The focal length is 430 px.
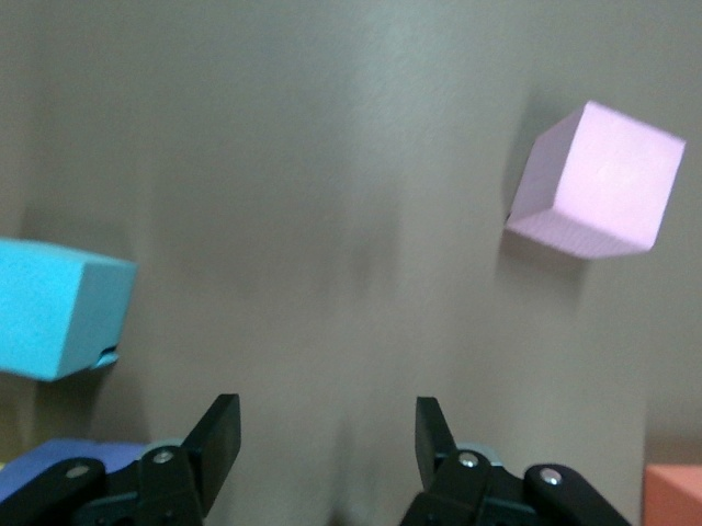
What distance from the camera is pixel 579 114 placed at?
0.231 m

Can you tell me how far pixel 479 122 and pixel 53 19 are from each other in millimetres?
280

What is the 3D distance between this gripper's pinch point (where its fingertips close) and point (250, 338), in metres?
0.118

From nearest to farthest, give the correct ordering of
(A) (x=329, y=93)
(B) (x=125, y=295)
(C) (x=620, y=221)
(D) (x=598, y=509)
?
(D) (x=598, y=509) < (C) (x=620, y=221) < (B) (x=125, y=295) < (A) (x=329, y=93)

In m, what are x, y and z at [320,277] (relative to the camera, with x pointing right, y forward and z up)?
(-0.021, 0.272, -0.007)

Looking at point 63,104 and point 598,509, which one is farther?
point 63,104

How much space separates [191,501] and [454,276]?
0.721ft

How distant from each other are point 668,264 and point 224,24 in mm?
339

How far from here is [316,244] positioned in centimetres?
27.3

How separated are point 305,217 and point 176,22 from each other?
0.151 meters

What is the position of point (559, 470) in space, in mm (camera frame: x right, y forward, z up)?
(51, 104, -50)

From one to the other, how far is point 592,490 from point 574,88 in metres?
0.276

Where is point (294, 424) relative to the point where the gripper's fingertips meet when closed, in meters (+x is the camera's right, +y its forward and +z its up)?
(-0.027, 0.103, -0.037)

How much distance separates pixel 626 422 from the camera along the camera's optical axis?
0.285 metres

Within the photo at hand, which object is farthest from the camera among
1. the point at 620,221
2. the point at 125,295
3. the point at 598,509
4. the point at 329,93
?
the point at 329,93

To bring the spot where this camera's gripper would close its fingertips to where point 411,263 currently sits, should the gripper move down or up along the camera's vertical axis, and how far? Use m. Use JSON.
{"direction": "up", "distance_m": 0.065}

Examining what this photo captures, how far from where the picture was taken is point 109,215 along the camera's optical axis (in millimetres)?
264

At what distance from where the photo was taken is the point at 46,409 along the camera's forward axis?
0.256 metres

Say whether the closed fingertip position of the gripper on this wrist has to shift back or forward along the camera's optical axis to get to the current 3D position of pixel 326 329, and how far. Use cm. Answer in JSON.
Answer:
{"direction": "forward", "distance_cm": 10.7}

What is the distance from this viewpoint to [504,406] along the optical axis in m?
0.278

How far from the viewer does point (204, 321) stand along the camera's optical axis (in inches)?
10.44

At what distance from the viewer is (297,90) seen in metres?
0.275

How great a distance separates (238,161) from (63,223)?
4.51 inches

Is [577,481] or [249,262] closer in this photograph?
[577,481]

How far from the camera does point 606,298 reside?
28.6cm

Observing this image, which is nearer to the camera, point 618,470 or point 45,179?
point 45,179

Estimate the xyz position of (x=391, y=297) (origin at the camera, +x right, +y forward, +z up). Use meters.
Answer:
(0.024, 0.275, -0.019)
